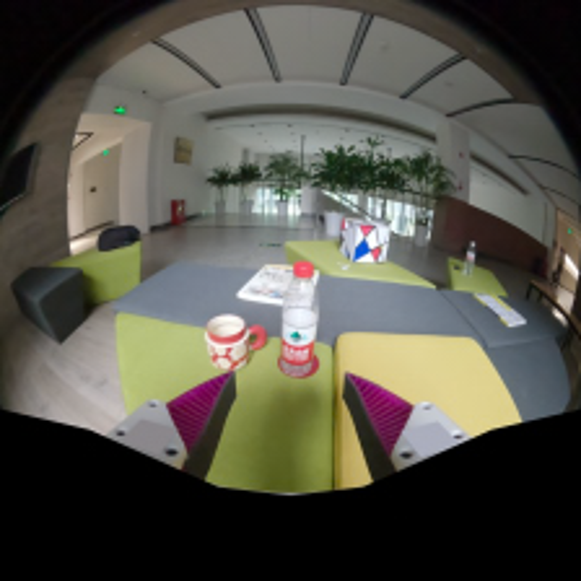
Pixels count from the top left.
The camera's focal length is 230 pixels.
The bottle seen at (296, 359): how wide?
About 5.7 cm.

Measure the bottle seen at (296, 359) to the red-white cup seen at (229, 343), straight line.
About 13.1 cm.

If I'm looking through this camera, how far away is the bottle seen at (296, 359)?
About 41.3 cm.

